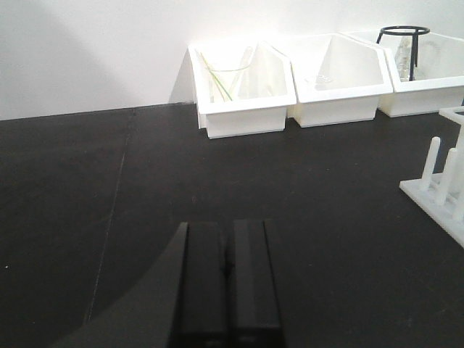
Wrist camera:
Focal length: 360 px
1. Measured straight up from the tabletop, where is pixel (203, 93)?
8.4 centimeters.
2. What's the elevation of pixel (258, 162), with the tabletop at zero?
0.0 centimeters.
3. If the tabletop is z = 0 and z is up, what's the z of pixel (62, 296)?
0.0 centimeters.
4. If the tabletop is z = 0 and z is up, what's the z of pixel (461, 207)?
2.8 centimeters.
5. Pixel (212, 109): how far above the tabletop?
6.0 centimeters.
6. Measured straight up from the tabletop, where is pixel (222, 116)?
4.0 centimeters.
